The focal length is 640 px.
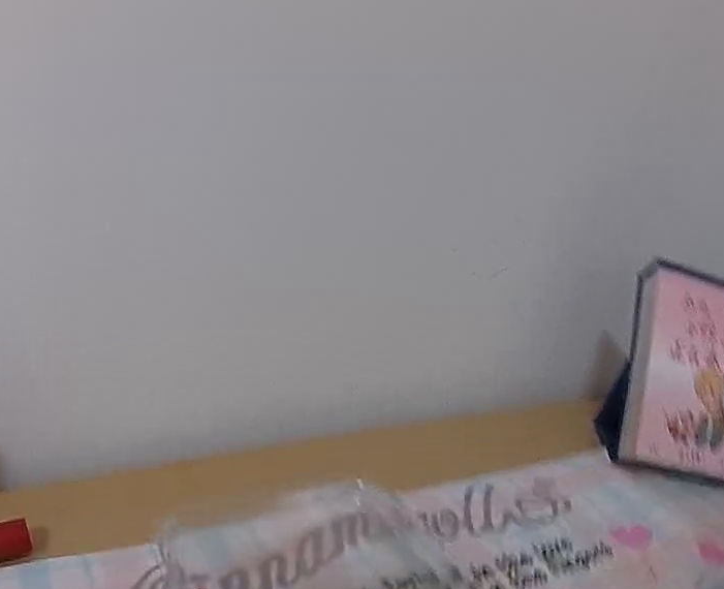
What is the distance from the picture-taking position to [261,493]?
0.35 meters

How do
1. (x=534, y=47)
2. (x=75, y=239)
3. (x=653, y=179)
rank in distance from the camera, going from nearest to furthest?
(x=75, y=239) → (x=534, y=47) → (x=653, y=179)

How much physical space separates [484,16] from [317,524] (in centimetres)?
35.4

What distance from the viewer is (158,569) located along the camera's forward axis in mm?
273

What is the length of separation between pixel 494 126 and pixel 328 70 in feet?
0.45

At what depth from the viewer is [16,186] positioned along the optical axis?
0.980 feet

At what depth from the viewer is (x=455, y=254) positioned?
18.20 inches

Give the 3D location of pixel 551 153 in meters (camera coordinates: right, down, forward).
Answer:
(0.146, -0.117, 0.483)

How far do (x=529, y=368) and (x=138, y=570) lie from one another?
0.37 meters

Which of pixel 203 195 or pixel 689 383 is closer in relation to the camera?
pixel 203 195

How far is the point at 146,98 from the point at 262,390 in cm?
20.0

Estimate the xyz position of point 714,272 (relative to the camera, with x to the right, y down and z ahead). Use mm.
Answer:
(399, -47, 653)

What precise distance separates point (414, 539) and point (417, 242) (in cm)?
20.9

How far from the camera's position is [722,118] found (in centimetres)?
58.9

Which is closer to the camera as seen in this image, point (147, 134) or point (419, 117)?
point (147, 134)

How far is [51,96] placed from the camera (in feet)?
0.97

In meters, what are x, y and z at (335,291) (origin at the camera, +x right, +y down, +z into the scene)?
(-0.017, -0.002, 0.419)

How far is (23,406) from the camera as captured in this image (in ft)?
1.08

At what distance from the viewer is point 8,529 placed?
260mm

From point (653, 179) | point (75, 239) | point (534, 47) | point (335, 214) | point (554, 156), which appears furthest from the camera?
point (653, 179)

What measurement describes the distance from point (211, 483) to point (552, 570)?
0.20 m

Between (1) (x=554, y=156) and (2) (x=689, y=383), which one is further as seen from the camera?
(1) (x=554, y=156)

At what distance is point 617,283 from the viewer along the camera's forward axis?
1.861ft
